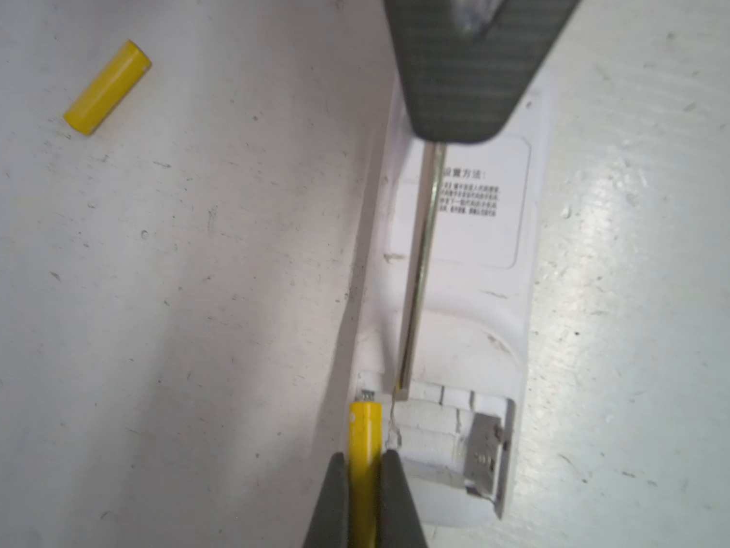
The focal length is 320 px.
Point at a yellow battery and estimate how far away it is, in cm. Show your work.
Position in the image: (130, 63)
Edge pixels: (73, 127), (141, 50)
Apparent size = √((141 - 73)² + (127 - 50)²) = 103 px
Actual size ≈ 4.3 cm
Distance = focal length × actual size / apparent size = 320 × 4.3 / 103 = 13.4 cm
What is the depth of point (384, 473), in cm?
8.1
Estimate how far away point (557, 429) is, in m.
0.112
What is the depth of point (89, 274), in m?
0.145
